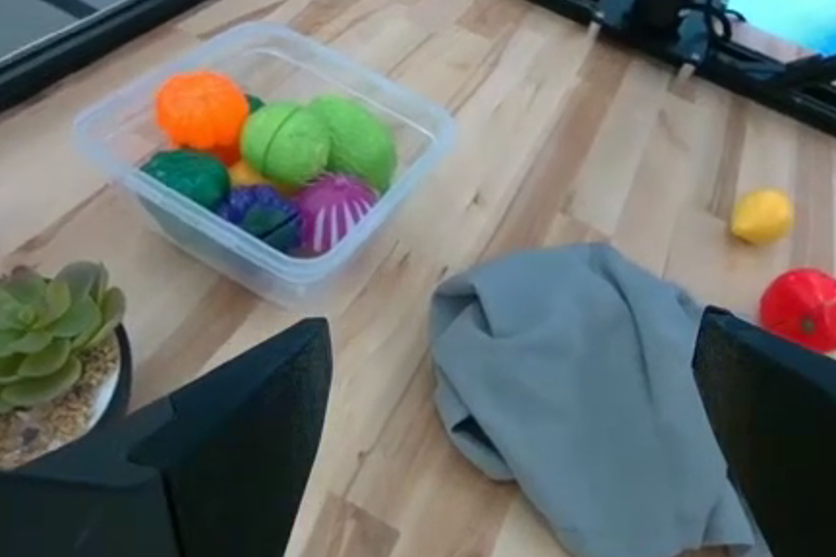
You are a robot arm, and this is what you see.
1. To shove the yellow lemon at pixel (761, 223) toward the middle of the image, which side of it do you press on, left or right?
Right
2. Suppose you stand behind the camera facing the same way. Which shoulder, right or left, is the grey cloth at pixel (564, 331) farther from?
Left
